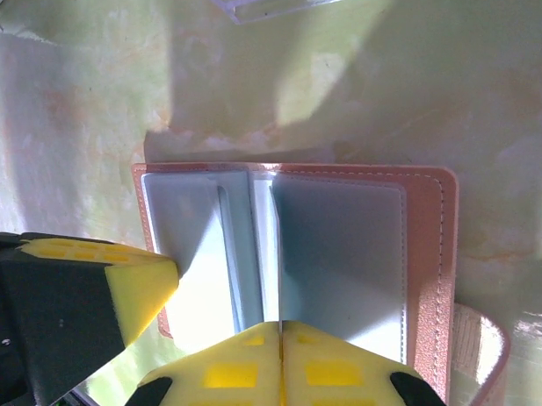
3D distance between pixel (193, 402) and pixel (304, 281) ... 75 millimetres.
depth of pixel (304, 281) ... 128 millimetres.
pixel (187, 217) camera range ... 153 millimetres.
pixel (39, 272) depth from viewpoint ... 122 millimetres.
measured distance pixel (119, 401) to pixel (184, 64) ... 308 millimetres.
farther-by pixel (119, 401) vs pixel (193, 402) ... 253 millimetres.
